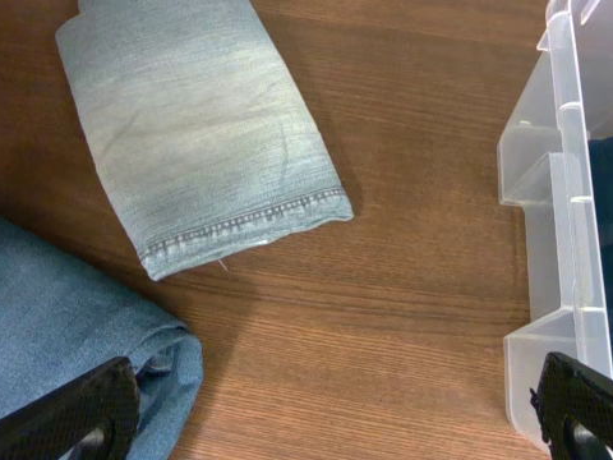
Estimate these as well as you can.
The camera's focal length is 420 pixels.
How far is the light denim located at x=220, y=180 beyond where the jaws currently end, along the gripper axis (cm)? Something like 20.8 centimetres.
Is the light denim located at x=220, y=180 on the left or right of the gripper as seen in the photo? Left, I think.
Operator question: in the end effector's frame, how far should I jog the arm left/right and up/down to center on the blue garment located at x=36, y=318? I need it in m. Move the gripper 0.184 metres to the left and 0.084 metres down.
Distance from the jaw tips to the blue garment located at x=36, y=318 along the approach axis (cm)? 12.7 centimetres from the fingertips.
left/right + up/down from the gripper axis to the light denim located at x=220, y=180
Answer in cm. The in-plane displacement from the gripper axis to the light denim located at x=220, y=180 amounts to 8.6 centimetres to the left and 2.4 centimetres down.
